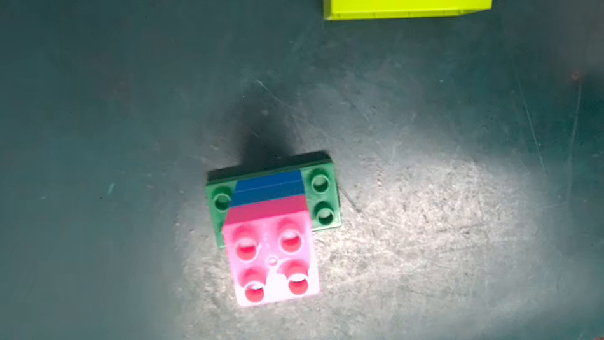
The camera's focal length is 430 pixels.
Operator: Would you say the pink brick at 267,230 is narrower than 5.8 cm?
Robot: yes
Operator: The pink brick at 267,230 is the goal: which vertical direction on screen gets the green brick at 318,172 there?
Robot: down
